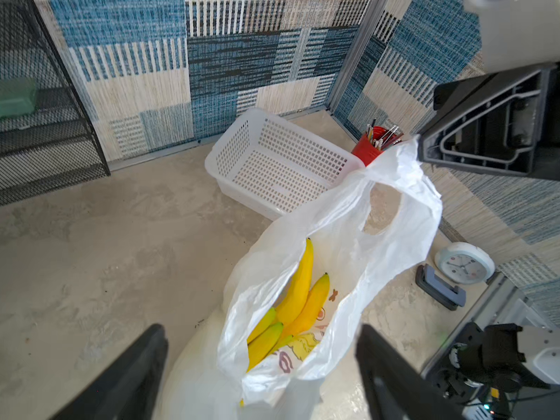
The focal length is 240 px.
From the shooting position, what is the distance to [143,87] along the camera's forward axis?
0.49 meters

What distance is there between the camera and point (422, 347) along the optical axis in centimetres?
54.6

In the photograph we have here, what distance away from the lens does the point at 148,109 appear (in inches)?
21.16

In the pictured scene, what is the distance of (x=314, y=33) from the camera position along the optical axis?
0.66 metres

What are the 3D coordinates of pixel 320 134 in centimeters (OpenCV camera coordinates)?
(14.0, -25.2, 84.4)

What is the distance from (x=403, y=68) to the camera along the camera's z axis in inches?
28.36

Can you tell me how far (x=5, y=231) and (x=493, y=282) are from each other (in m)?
1.18

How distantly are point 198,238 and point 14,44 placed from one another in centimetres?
42.1

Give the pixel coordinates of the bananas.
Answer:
(298, 291)

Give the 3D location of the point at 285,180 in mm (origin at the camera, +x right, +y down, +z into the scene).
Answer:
(13, -80, 678)

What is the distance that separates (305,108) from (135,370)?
0.93 m

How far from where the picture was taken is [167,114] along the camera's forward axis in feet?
1.90

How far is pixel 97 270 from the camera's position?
0.44 metres

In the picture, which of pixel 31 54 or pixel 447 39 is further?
pixel 447 39

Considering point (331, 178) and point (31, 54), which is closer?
point (31, 54)

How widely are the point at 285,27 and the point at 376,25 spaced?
324 millimetres

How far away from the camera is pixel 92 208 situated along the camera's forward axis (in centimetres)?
49.9
